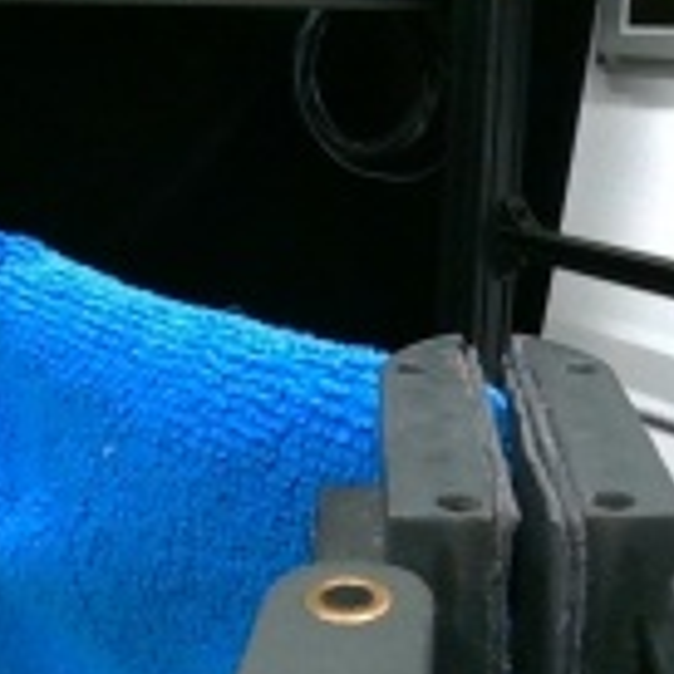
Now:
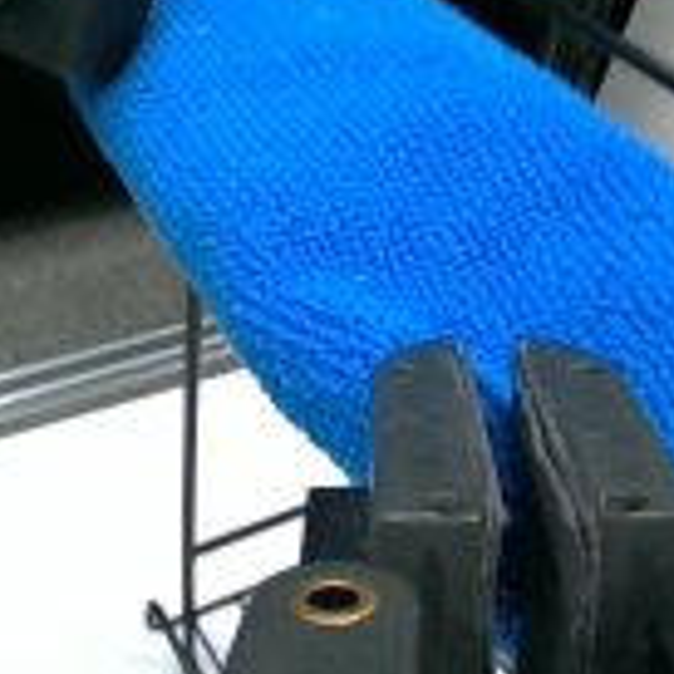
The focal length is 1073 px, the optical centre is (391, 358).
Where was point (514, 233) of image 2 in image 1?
hidden
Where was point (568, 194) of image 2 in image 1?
hidden
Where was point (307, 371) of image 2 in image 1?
hidden
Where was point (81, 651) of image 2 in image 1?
out of view
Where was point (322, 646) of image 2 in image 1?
on the gripper
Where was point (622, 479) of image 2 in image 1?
on the gripper
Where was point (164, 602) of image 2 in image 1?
out of view
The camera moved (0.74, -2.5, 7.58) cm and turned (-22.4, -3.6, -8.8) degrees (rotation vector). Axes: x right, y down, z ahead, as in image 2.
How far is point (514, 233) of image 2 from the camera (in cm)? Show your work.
In image 1: hidden, so can't triangulate
Depth by eye ≈ 12.4 cm
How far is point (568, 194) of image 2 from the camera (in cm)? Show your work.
In image 1: hidden, so can't triangulate
Depth by eye ≈ 12.8 cm
